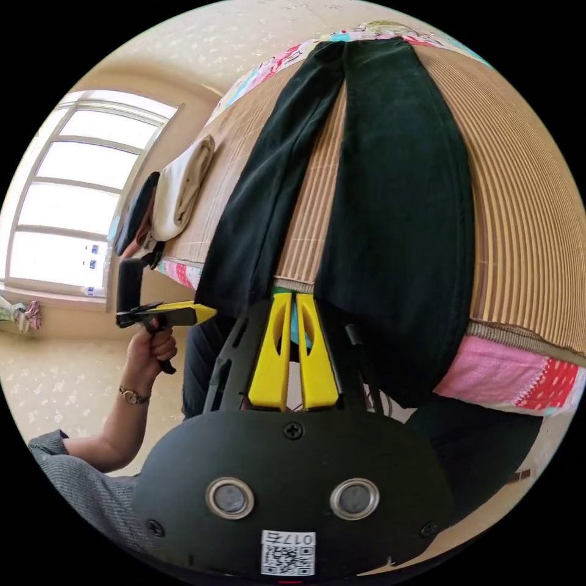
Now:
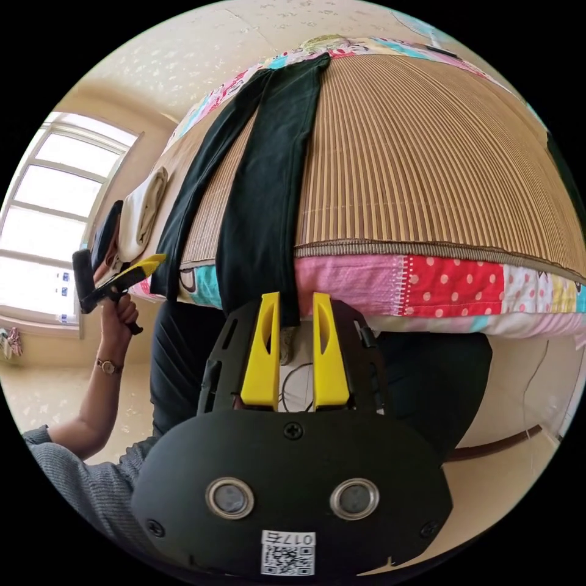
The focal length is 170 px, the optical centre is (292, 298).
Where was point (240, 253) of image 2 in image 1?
[371, 292]
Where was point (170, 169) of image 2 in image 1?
[218, 138]
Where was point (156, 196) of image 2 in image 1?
[200, 168]
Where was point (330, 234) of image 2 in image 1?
[511, 314]
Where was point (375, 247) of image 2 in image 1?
[538, 344]
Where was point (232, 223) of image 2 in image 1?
[352, 231]
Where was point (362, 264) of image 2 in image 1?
[523, 361]
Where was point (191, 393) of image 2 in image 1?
hidden
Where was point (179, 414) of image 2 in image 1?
hidden
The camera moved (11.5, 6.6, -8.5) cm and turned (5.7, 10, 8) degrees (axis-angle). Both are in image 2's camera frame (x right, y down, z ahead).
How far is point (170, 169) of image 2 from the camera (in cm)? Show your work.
In image 1: (218, 138)
Lens distortion: too large to triangulate
Estimated depth ≈ 55.1 cm
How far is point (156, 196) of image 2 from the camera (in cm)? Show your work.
In image 1: (200, 168)
Lens distortion: too large to triangulate
Estimated depth ≈ 48.2 cm
